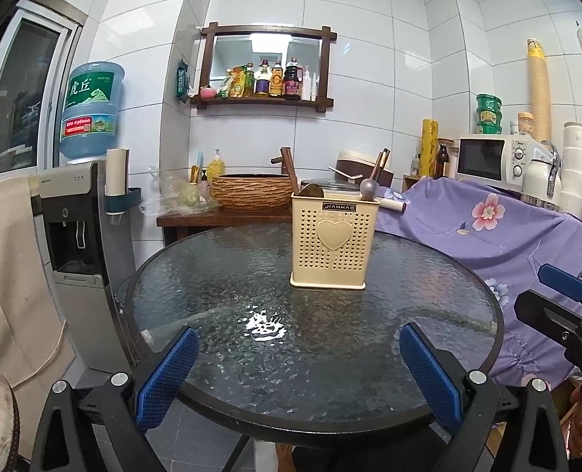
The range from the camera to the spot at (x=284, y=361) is twenty-six centimetres.
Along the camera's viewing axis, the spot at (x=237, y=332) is thirty-one centimetres out.
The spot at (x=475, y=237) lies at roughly seventy-six centimetres from the camera.
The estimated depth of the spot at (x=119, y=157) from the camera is seventy centimetres.
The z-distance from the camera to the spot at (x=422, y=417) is seventeen centimetres.
